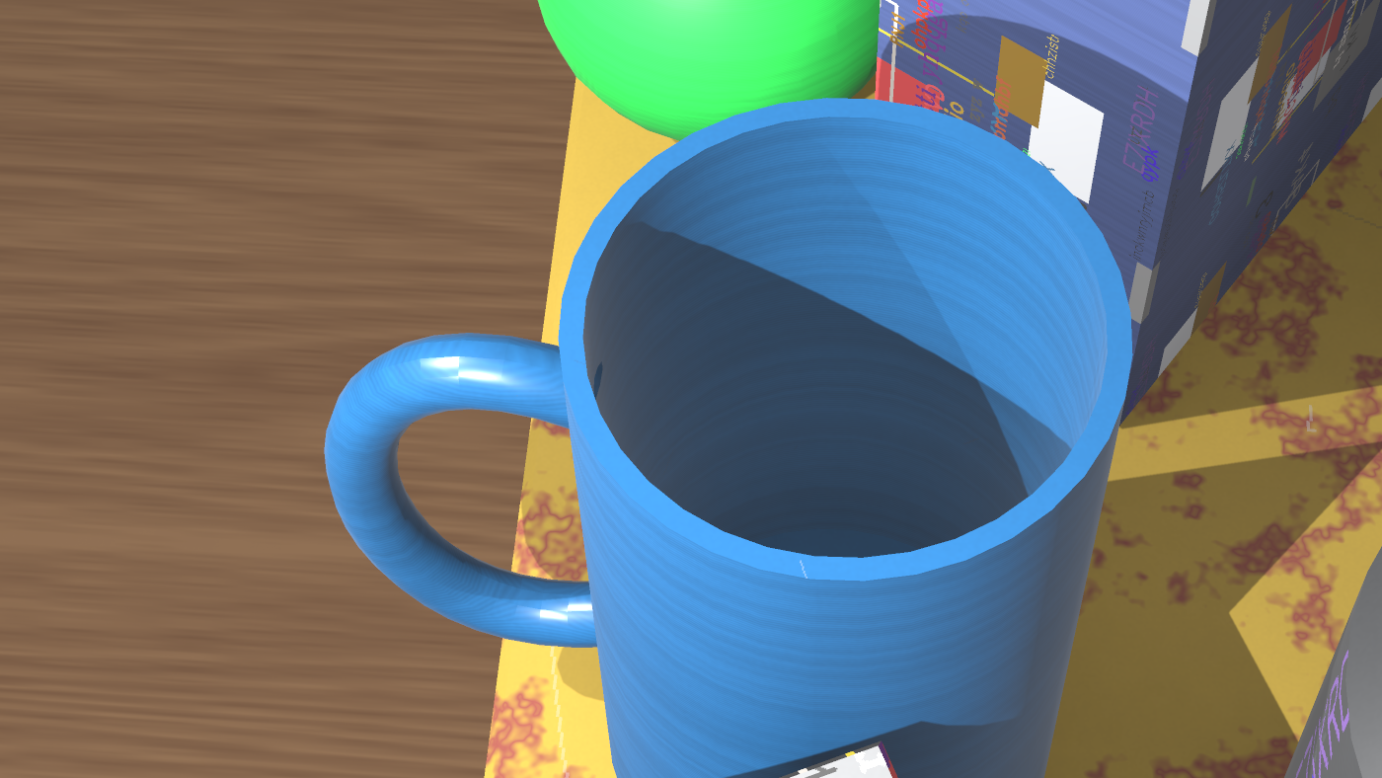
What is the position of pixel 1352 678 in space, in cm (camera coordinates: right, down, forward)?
(8.0, 3.5, 32.6)

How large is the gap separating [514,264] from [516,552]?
34.06 inches

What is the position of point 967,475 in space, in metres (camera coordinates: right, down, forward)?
(0.042, 0.013, 0.405)

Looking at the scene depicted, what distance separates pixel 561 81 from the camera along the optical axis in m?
1.358

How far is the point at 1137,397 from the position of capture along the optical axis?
448mm

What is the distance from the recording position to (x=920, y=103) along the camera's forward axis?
417mm

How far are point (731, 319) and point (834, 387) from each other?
0.028m

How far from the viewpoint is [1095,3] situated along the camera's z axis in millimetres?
371

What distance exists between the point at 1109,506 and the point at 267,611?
81.1 cm

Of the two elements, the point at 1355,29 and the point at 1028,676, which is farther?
the point at 1355,29

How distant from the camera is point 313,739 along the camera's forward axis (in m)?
1.173

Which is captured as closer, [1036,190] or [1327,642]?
[1036,190]

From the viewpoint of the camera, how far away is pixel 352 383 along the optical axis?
0.355m

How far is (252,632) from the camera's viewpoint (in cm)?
120.1

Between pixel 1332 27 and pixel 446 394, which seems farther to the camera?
pixel 1332 27

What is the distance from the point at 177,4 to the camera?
4.564ft

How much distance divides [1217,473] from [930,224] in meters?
0.108

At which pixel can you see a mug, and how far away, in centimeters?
(806,416), 40.6 centimeters
